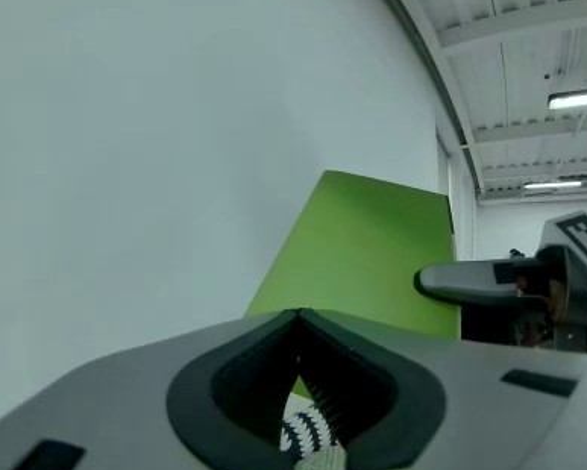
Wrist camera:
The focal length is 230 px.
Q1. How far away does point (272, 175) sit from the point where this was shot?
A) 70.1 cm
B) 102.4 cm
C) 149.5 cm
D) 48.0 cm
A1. D

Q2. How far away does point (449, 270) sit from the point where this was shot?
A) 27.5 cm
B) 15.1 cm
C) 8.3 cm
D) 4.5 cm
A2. B

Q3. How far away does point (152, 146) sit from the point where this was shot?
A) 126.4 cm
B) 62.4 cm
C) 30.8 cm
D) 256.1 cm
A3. C

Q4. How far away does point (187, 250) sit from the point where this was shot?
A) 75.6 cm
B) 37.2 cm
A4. B

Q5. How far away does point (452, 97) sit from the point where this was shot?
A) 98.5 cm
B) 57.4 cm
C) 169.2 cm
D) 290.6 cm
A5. C

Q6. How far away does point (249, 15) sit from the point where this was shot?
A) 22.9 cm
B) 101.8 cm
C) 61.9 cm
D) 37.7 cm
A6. D

